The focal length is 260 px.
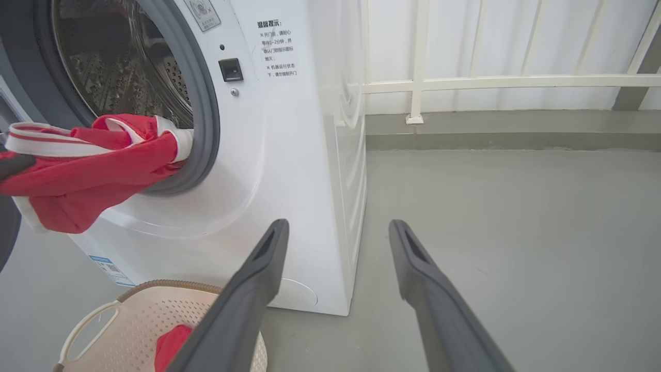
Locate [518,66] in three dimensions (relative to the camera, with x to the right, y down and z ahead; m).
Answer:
(0.712, -0.445, 0.923)

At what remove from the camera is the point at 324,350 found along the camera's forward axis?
1.448ft

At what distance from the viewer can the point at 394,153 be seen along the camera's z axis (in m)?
1.034

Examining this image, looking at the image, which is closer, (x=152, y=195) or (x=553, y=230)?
(x=152, y=195)

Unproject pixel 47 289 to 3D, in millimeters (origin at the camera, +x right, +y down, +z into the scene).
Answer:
(-757, 280, 648)

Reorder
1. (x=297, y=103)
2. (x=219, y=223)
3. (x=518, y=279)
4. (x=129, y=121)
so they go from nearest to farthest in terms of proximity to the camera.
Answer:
(x=297, y=103)
(x=129, y=121)
(x=219, y=223)
(x=518, y=279)

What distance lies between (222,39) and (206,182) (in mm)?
194

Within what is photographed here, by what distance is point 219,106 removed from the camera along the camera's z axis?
0.284 m

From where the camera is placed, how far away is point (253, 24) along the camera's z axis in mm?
211

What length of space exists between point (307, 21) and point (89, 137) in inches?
9.59

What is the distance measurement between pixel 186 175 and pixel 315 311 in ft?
1.054

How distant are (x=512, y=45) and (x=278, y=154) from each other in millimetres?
1056

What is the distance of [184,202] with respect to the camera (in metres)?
0.396

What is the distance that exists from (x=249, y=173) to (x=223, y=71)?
122 mm

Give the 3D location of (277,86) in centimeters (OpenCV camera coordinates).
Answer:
(-4.8, -9.3, 23.8)

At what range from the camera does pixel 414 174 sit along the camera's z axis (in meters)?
0.883

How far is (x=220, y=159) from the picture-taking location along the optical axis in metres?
0.329

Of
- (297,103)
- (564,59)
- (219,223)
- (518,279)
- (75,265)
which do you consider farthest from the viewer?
(564,59)

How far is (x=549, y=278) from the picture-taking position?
19.49 inches

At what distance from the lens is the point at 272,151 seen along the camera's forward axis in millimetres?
281

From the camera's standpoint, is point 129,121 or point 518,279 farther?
point 518,279

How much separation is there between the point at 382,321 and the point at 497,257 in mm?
300

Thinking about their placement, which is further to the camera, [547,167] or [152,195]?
[547,167]
